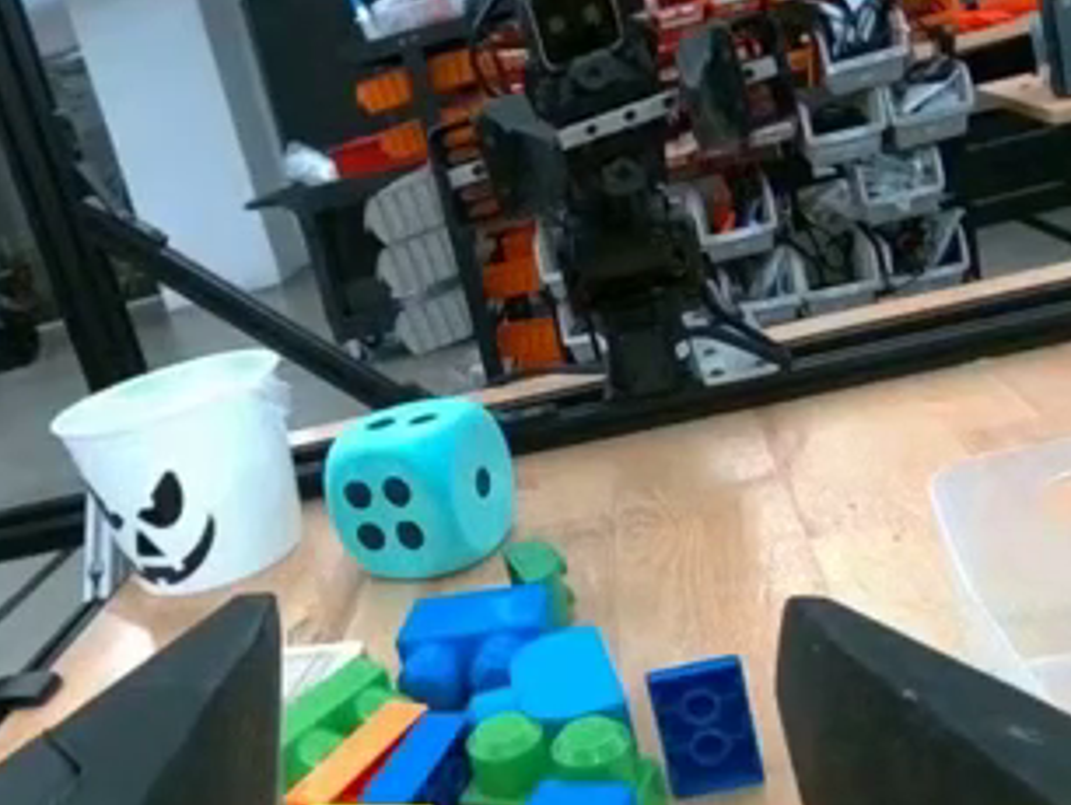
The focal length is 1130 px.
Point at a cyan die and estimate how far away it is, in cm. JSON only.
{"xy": [421, 460], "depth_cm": 59.5}
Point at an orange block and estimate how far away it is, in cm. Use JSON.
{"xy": [337, 778], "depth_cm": 39.5}
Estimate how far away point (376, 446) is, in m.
0.61
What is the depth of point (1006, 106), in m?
2.22
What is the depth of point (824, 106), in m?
2.22
